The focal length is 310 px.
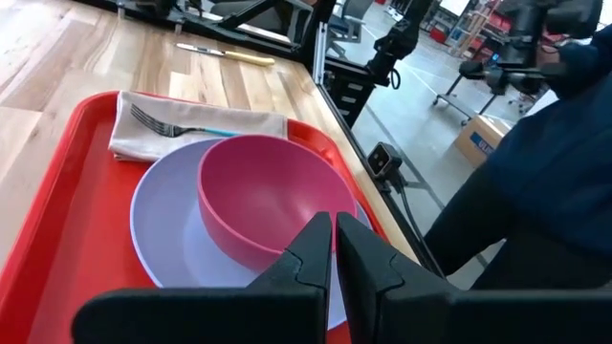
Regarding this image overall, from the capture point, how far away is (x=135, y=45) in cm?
56.5

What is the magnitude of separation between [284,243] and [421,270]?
27.2 cm

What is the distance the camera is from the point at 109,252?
26.9cm

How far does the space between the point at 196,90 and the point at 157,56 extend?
0.12 meters

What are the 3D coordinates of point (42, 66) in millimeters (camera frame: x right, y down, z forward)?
(-368, -150, 424)

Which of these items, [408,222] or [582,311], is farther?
[408,222]

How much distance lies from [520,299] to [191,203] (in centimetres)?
33.6

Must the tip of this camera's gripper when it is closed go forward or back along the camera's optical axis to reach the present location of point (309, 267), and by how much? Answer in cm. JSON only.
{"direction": "back", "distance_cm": 4.3}

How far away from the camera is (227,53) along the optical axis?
669 millimetres

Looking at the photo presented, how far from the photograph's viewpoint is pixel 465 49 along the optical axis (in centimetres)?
456.3

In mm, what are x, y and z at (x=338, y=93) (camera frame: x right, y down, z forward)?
(86, -233, 886)

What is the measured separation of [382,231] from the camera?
1.334ft

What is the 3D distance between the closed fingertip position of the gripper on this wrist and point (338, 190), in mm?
218

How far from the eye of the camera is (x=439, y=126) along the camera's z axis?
3.17m

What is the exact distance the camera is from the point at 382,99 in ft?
10.31

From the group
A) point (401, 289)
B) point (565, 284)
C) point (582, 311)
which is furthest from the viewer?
point (565, 284)

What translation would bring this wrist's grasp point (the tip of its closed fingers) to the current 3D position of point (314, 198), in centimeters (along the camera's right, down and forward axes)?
(-0.3, 0.7, 23.4)

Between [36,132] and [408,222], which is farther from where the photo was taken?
[408,222]

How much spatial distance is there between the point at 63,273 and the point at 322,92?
1.972 feet

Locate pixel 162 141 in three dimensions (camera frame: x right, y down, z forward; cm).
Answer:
(-18.5, -4.1, 39.2)

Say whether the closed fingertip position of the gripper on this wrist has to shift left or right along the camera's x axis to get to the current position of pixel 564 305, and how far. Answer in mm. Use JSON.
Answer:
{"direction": "right", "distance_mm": 18}

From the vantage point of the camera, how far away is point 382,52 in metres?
0.84

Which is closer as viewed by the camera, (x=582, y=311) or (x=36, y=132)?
(x=582, y=311)

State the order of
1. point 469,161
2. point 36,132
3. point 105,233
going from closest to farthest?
point 105,233, point 36,132, point 469,161

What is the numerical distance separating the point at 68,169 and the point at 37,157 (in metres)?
0.05

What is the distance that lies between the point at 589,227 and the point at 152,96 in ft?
2.43

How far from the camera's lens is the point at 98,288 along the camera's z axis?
0.804ft
